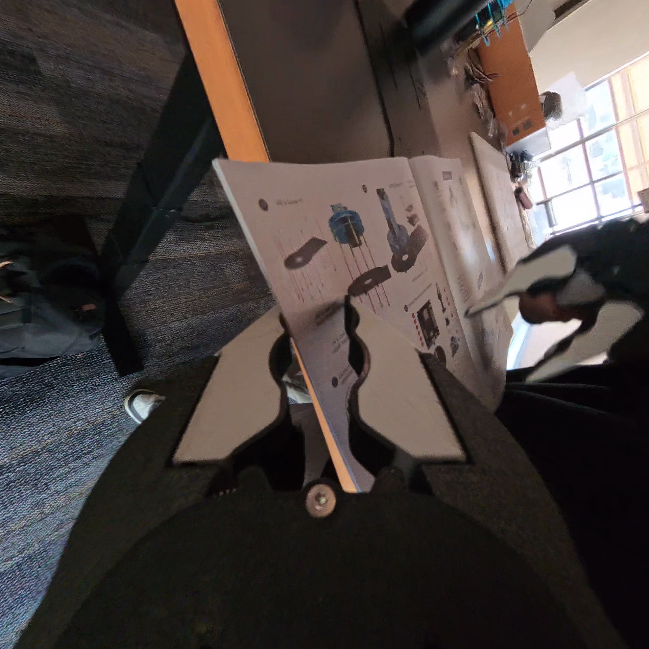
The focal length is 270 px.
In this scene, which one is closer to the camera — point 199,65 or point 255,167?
point 255,167

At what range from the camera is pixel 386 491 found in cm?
5.6

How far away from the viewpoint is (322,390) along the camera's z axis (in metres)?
0.132

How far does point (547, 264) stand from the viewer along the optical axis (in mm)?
238

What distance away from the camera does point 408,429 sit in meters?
0.069

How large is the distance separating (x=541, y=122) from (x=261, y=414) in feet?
3.039

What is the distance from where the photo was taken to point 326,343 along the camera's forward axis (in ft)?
0.453

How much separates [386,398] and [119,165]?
4.588ft

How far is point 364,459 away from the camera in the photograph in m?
0.077

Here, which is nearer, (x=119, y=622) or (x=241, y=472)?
(x=119, y=622)

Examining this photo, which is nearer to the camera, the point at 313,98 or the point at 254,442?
the point at 254,442

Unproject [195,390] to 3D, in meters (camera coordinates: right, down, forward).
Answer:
(-0.038, 0.019, 0.080)

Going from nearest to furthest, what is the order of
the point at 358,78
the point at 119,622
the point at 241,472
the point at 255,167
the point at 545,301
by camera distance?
the point at 119,622
the point at 241,472
the point at 255,167
the point at 358,78
the point at 545,301

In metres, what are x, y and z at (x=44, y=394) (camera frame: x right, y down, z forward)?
(-0.826, 0.207, 0.803)

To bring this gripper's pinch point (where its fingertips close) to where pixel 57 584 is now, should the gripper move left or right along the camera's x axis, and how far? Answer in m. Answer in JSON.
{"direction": "left", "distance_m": 0.044}

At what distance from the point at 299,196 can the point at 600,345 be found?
256 millimetres

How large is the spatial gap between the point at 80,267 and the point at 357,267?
0.750 m

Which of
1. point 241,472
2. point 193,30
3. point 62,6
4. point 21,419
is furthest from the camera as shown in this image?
point 62,6

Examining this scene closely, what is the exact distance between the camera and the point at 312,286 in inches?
5.38

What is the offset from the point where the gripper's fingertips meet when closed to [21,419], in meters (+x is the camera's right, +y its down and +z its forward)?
(-0.851, 0.281, 0.612)

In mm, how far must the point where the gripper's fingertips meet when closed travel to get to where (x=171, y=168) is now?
323

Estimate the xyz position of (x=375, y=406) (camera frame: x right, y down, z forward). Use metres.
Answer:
(0.014, 0.023, 0.075)

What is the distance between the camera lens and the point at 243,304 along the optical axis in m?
1.329

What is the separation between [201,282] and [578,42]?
7261 mm

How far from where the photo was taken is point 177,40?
50.01 inches

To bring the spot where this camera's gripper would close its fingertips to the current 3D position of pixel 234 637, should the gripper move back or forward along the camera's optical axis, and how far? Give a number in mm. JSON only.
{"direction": "back", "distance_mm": 115}

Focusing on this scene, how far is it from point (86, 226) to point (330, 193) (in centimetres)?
114.7
